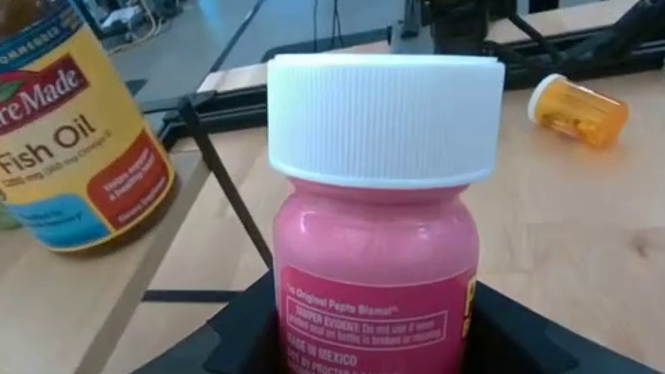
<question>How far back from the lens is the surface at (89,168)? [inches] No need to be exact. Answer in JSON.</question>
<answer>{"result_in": 7}</answer>
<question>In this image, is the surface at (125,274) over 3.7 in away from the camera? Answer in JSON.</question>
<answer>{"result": true}</answer>
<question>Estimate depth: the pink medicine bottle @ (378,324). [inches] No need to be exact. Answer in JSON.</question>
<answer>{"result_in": 3}</answer>
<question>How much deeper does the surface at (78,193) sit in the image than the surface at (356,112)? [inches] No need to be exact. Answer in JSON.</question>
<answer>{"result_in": 5}</answer>
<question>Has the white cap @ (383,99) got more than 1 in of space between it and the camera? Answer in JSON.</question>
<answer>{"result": true}</answer>
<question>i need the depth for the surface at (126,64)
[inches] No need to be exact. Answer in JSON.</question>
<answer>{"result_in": 140}</answer>
